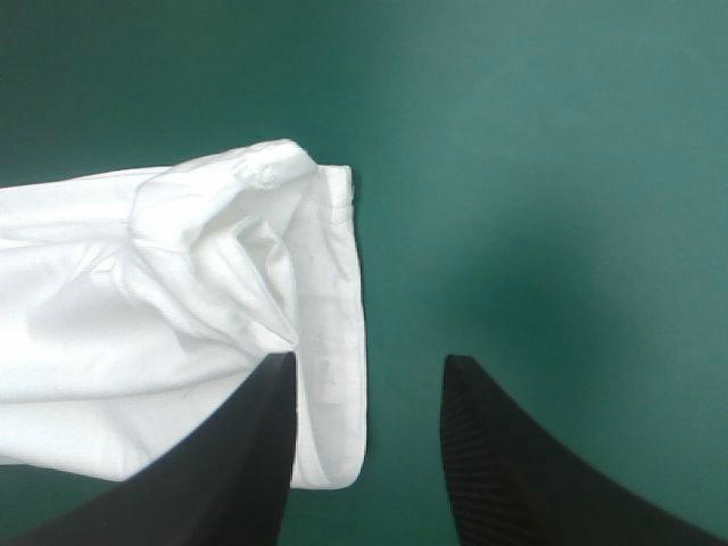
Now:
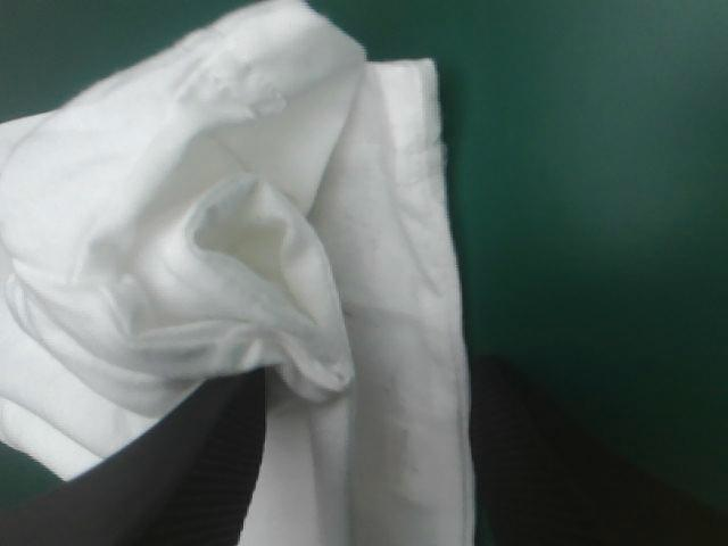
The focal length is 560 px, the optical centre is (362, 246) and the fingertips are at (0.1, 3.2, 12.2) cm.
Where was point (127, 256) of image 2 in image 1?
[193, 244]
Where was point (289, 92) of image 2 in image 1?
[282, 180]
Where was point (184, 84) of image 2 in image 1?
[236, 169]
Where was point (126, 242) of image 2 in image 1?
[195, 237]
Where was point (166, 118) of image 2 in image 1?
[226, 182]
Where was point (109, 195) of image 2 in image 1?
[194, 211]
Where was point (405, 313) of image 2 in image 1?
[328, 294]
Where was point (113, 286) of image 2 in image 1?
[190, 254]
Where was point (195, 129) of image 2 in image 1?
[239, 188]
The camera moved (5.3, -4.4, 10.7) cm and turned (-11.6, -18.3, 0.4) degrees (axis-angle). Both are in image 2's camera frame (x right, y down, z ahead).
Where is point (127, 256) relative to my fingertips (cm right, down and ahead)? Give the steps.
In image 1: (193, 244)
Lens distortion: small
With the camera's turn undone = (193, 244) rotated by (11.6, 18.3, -0.4) degrees = (375, 131)
Shift in x = 375 − 127 = 248 px
Pixels from centre = 375 − 362 = 13 px
Depth = (focal length × move right − pixels from centre × move ahead) ÷ shift = (560 × 5.3 − 13 × 10.7) ÷ 248 = (2968 − 139.1) ÷ 248 = 2828.9 ÷ 248 = 11.4 cm
Right of the camera = (x − centre x) × depth ÷ focal length = (127 − 362) × 11.4 ÷ 560 = -4.8 cm
Down from the camera = (y − centre y) × depth ÷ focal length = (256 − 246) × 11.4 ÷ 560 = 0.2 cm
From the fingertips = (right, down, depth) − fingertips = (-4.8, 0.2, 11.4) − (0.1, 3.2, 12.2) = (-4.9, -3.0, -0.8) cm
Would the fingertips close on that exact spot? no
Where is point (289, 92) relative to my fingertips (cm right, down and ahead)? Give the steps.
In image 1: (282, 180)
Lens distortion: small
With the camera's turn undone = (282, 180) rotated by (11.6, 18.3, -0.4) degrees = (463, 59)
Shift in x = 463 − 289 = 174 px
Pixels from centre = 463 − 362 = 101 px
Depth = (focal length × move right − pixels from centre × move ahead) ÷ shift = (560 × 5.3 − 101 × 10.7) ÷ 174 = (2968 − 1080.7) ÷ 174 = 1887.3 ÷ 174 = 10.8 cm
Right of the camera = (x − centre x) × depth ÷ focal length = (289 − 362) × 10.8 ÷ 560 = -1.4 cm
Down from the camera = (y − centre y) × depth ÷ focal length = (92 − 246) × 10.8 ÷ 560 = -3.0 cm
From the fingertips = (right, down, depth) − fingertips = (-1.4, -3.0, 10.8) − (0.1, 3.2, 12.2) = (-1.5, -6.2, -1.4) cm
Would the fingertips close on that exact spot? no
